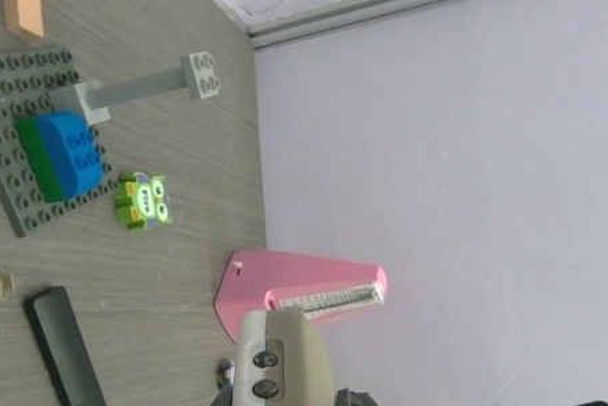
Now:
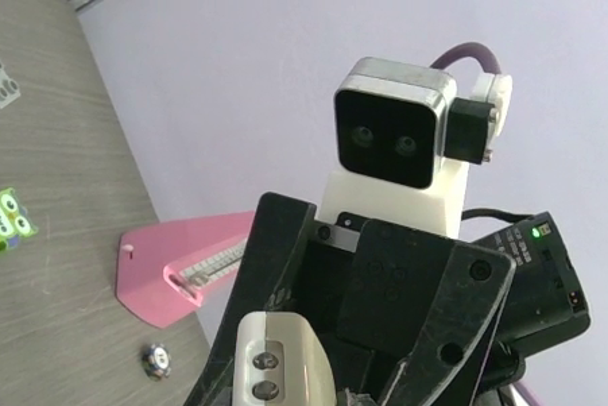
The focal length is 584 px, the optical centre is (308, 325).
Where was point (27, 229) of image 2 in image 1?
[165, 217]
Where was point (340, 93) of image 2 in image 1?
moved
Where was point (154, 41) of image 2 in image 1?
[313, 92]
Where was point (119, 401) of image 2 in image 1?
[188, 402]
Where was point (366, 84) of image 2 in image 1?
moved
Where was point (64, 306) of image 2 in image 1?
[170, 297]
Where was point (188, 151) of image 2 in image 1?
[312, 196]
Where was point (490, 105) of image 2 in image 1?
moved
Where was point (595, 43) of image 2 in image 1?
out of view
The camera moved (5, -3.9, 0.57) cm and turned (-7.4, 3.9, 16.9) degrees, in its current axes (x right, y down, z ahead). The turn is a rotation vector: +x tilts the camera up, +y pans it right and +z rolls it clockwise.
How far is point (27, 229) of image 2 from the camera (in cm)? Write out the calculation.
Match in image 1: (165, 217)
Lens distortion: small
With the camera's turn undone = (165, 217) rotated by (7.4, -3.9, -16.9) degrees = (80, 190)
Shift in x = 80 - 27 = 53 px
Pixels from centre = 80 - 308 = -228 px
Depth = (focal length * move right - pixels from centre * move ahead) / shift = (584 * 5 - (-228) * 0.57) / 53 = (2920 - (-129.96)) / 53 = 3049.96 / 53 = 57.5 cm
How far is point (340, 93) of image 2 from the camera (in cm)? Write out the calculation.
Match in image 1: it moved, so can't triangulate
Depth by eye: about 21.7 cm
